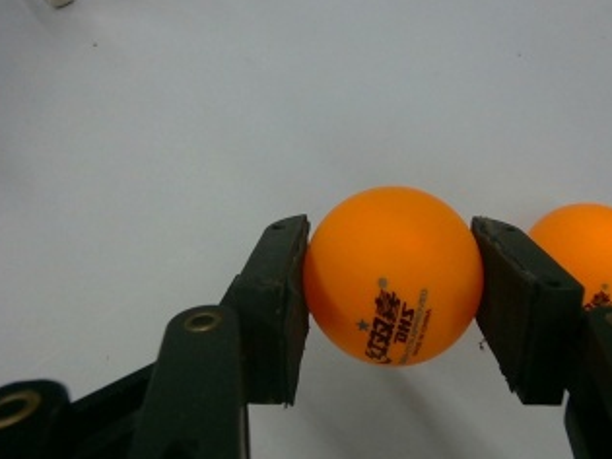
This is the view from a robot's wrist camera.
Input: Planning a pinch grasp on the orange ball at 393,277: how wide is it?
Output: About 3.3 cm
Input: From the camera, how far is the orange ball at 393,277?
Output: About 6.6 cm
